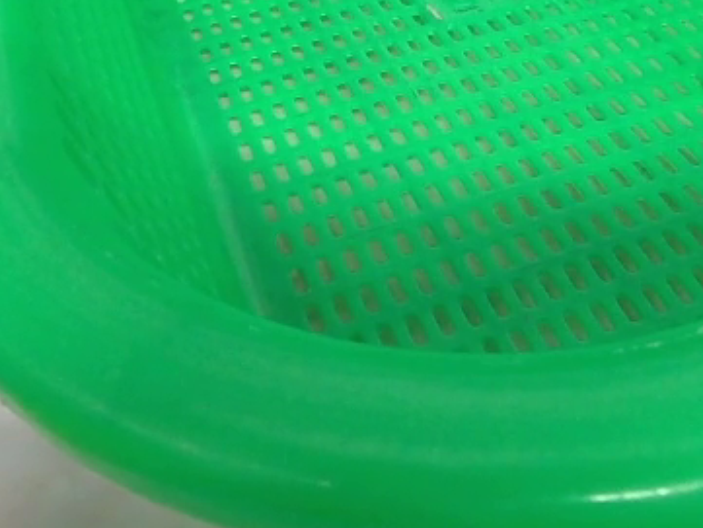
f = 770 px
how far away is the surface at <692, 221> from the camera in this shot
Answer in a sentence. In camera coordinates, the surface at <692, 221> has a depth of 189 mm.
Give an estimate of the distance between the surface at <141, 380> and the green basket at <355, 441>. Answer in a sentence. Measured in 3D, the distance from the surface at <141, 380> to the green basket at <355, 441> is 18 mm.
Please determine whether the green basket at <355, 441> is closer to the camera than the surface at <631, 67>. Yes
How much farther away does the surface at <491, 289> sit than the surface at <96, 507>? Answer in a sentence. Along the optical axis, the surface at <491, 289> is offset behind the surface at <96, 507> by 27 mm.
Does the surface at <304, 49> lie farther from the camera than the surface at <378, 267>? Yes
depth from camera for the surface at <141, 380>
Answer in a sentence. The surface at <141, 380> appears at a camera distance of 59 mm.
